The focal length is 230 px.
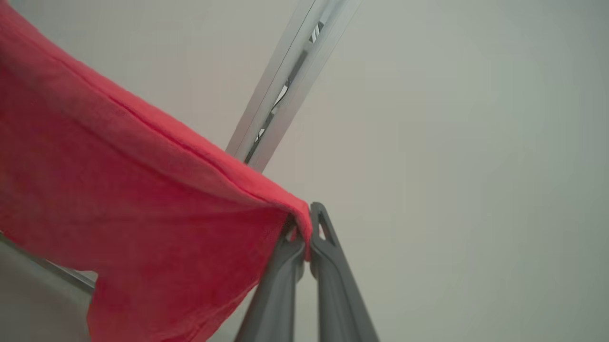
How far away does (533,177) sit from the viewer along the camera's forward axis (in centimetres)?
34.7

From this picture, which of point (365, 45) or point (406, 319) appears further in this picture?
point (406, 319)

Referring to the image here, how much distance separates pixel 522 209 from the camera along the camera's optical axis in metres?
0.36

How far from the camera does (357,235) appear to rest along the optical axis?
1.354 ft

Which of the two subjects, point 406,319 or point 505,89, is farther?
point 406,319

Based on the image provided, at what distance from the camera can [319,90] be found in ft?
1.26

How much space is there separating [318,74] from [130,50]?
0.32 meters

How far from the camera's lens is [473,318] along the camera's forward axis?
400 millimetres

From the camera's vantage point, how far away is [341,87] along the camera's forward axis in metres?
0.38

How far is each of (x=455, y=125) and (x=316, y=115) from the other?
215 millimetres

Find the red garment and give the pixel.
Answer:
(142,204)

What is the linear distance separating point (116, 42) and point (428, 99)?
0.53 metres

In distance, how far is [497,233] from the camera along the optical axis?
370 mm

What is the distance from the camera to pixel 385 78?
362 millimetres

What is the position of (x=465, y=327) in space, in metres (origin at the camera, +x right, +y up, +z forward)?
(0.286, -0.246, 0.406)

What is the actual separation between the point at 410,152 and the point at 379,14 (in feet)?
0.71

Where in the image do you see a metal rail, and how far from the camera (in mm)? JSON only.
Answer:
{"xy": [290, 76], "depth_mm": 379}

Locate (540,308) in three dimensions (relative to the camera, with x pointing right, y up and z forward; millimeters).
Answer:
(399, -201, 376)
